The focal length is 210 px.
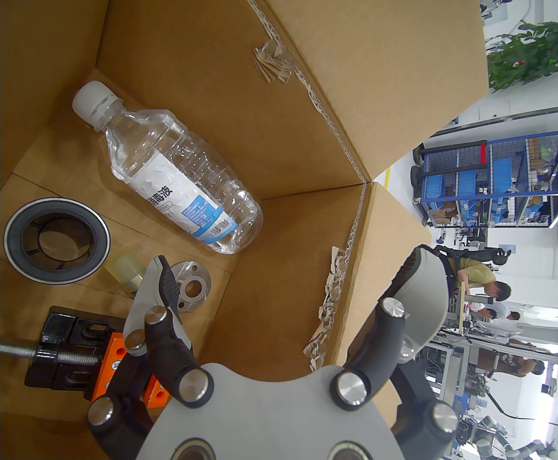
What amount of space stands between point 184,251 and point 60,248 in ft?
0.346

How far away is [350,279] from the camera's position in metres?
0.176

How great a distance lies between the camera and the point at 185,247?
24.5 cm

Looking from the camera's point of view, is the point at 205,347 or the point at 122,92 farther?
the point at 205,347

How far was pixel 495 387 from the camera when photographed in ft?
8.311

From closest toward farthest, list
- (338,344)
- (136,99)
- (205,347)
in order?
(338,344), (136,99), (205,347)

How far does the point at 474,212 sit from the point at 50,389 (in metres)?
4.447

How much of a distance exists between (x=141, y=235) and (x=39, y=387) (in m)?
0.138

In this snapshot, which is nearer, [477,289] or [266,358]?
[266,358]

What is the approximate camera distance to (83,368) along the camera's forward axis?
16.3 cm

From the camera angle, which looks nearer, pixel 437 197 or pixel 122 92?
pixel 122 92

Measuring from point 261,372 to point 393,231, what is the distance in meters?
0.183

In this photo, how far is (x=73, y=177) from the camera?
17.8cm

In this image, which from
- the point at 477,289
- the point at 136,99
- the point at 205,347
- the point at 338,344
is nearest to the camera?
the point at 338,344

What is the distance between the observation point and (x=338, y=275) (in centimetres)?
18.0

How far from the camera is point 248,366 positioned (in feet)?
0.658

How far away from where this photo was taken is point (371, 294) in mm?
188

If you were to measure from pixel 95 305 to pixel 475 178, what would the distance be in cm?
386.2

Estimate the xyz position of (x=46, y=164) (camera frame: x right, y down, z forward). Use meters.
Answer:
(-0.184, -0.061, 0.164)

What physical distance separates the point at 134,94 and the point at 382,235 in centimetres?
27.8

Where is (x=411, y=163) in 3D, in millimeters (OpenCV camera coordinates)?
(2132, -1111, 3091)

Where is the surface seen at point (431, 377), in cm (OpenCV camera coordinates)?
(235.1, 202.1, 299.9)

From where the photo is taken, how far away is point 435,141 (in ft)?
9.510
